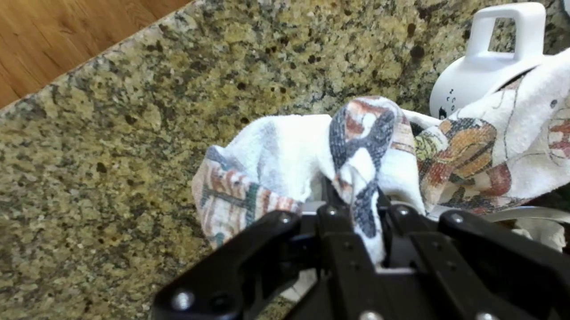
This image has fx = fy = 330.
From this vantage point, how far off is the white mug seen at (472, 85)?
[a] 38.0 centimetres
[b] 22.9 centimetres
b

Quick one: depth of the spot at (312, 158)?
[a] 23.7 centimetres
[b] 15.5 centimetres
b

Depth estimate for the spot at (85, 307), please.
[a] 39.9 centimetres
[b] 21.5 centimetres
a

How far apart are the white mug seen at (472, 85) and the spot at (312, 158) in real space, point to point?
[a] 14.8 centimetres
[b] 23.9 centimetres
a

Give the depth of the spot at (328, 215) relative to the camera.
[a] 12.4 centimetres
[b] 25.8 centimetres
a

What distance is the spot at (66, 101) from the camera at?
[a] 28.7 centimetres
[b] 13.4 centimetres
a

In this picture, how far from the camera is the spot at (368, 293)?
[a] 7.6 centimetres
[b] 23.9 centimetres
[c] 13.5 centimetres
[d] 4.3 centimetres
a

Of the two, the spot at (314, 217) and the spot at (197, 61), which is closest to the camera?
[a] the spot at (314, 217)
[b] the spot at (197, 61)
a

